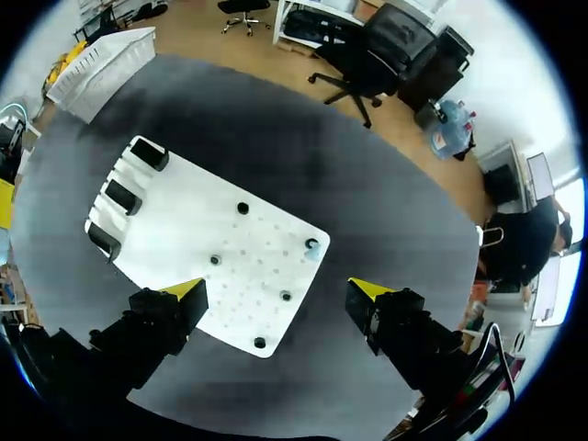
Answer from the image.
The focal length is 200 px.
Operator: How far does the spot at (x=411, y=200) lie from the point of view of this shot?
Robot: 24.8 cm.
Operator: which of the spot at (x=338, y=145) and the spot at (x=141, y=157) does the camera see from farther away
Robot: The spot at (x=338, y=145).
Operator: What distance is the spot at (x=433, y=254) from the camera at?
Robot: 23.6 cm.
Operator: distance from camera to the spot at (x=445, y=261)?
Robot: 23.9 cm.
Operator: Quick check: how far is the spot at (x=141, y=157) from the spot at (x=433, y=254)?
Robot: 43.1 cm.
